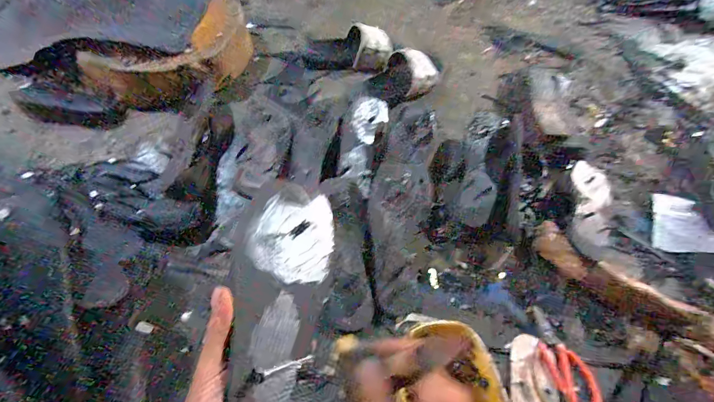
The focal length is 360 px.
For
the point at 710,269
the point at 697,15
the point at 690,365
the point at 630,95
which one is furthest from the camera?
the point at 697,15

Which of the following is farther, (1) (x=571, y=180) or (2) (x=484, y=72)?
(2) (x=484, y=72)

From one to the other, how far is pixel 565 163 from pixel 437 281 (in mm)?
350

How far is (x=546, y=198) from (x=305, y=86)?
546 mm

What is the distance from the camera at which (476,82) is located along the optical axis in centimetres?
89.1

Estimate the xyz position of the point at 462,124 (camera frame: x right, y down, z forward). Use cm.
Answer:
(21.3, -15.4, 71.9)

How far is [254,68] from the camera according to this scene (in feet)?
2.583

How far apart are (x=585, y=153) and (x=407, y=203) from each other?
1.348 feet

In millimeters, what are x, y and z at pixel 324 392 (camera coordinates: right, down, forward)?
(-26, 155, 288)

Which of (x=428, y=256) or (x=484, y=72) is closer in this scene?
(x=428, y=256)

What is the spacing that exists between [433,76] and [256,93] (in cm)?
38.7

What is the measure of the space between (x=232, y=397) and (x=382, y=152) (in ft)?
1.685

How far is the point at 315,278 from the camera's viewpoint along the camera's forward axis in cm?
33.9

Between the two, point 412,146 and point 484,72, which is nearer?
point 412,146

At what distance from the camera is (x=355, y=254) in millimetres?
572

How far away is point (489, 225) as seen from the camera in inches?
24.99

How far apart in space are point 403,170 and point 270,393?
480mm

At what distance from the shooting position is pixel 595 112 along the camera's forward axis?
31.83 inches

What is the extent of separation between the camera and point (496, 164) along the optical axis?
0.666 meters

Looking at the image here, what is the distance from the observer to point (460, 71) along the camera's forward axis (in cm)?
89.5

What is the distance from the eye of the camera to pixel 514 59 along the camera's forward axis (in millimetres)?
915

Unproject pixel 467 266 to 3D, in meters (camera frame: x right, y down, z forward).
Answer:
(0.190, 0.113, 0.612)

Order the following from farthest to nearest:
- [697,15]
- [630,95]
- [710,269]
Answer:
1. [697,15]
2. [630,95]
3. [710,269]
